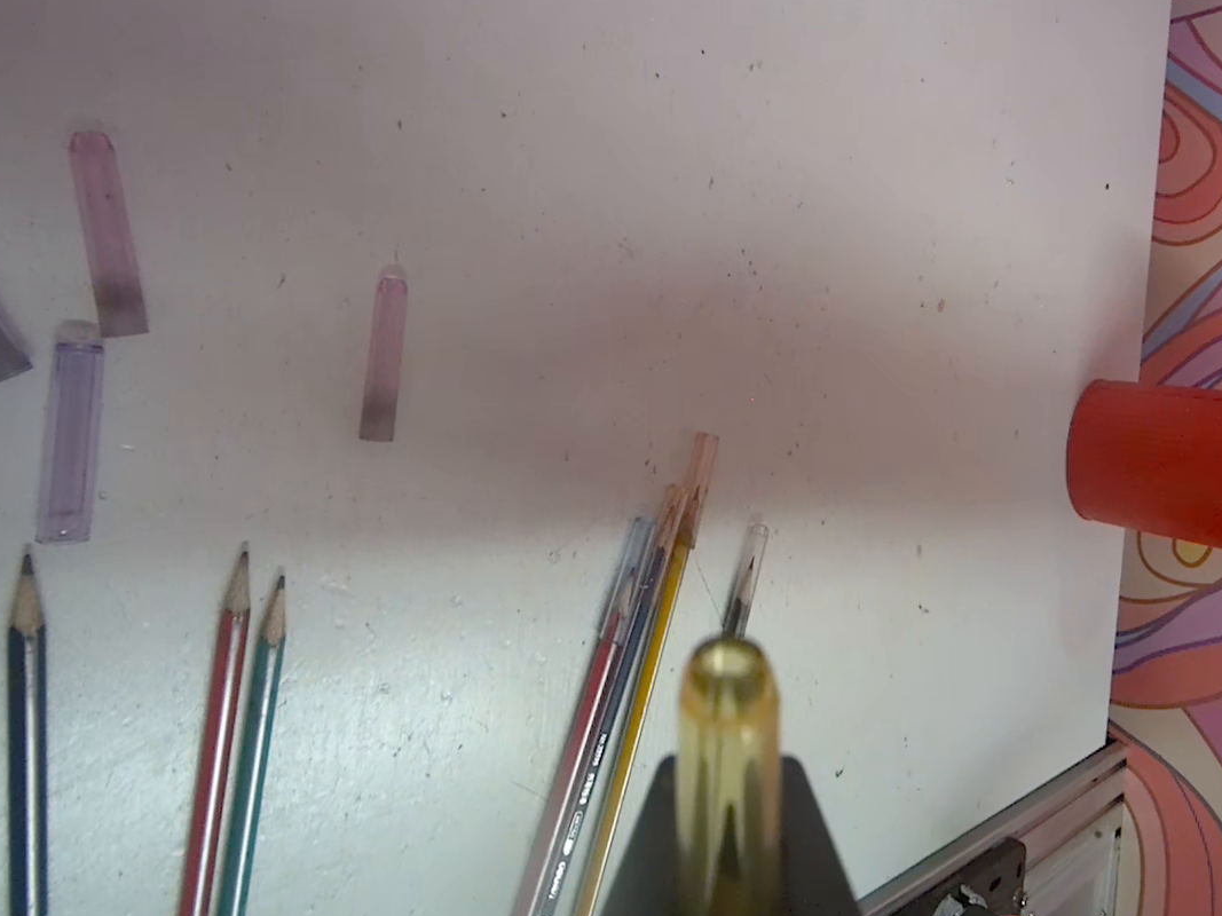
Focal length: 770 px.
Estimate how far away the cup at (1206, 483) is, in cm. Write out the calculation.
Real size ≈ 10.1 cm
Edge pixels: (1198, 544), (1221, 388)
Size in the image = sqrt((1221 - 1198)^2 + (544 - 388)^2) = 158 px
Depth = focal length * real size / size in the image = 770 * 10.1 / 158 = 49.2 cm
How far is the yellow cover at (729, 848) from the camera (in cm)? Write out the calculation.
Real size ≈ 1.1 cm
Edge pixels: (678, 849), (781, 847)
Size in the image = sqrt((781 - 678)^2 + (849 - 847)^2) = 103 px
Depth = focal length * real size / size in the image = 770 * 1.1 / 103 = 8.2 cm
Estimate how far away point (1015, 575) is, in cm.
53.1
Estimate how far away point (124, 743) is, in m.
0.204
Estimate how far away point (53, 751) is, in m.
0.195
